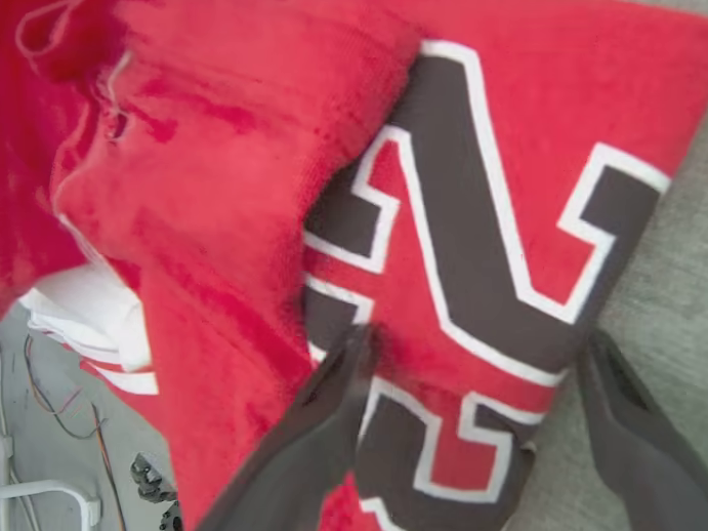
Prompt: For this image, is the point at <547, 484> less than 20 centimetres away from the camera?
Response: yes

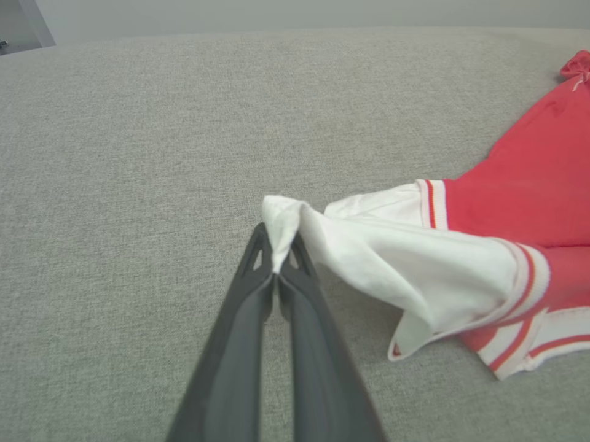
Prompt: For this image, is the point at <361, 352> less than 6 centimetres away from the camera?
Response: no

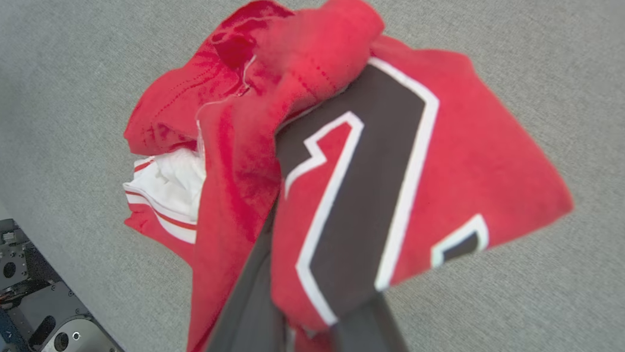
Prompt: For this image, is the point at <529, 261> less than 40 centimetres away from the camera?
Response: yes

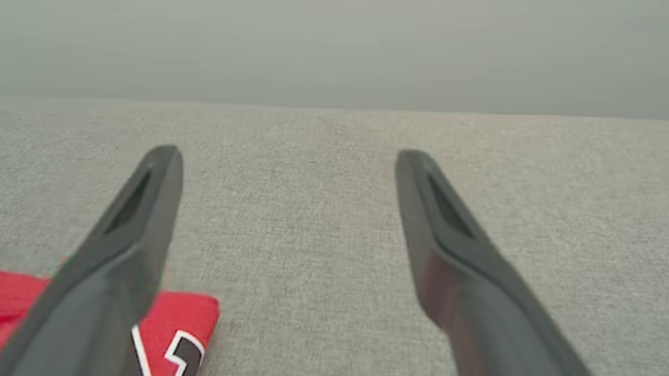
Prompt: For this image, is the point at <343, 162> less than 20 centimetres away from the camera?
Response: no

